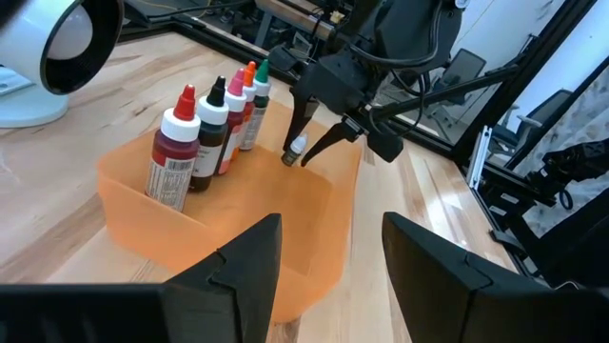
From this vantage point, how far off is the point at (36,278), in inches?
The point at (36,278) sits about 7.9 inches away.
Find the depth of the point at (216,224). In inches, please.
Roughly 11.8 inches from the viewpoint.
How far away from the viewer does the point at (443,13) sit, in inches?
About 10.2 inches from the camera.
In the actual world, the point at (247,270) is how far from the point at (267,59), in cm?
My estimate is 32.5 centimeters.
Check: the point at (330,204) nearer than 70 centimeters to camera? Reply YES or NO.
YES
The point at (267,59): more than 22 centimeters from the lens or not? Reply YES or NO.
YES
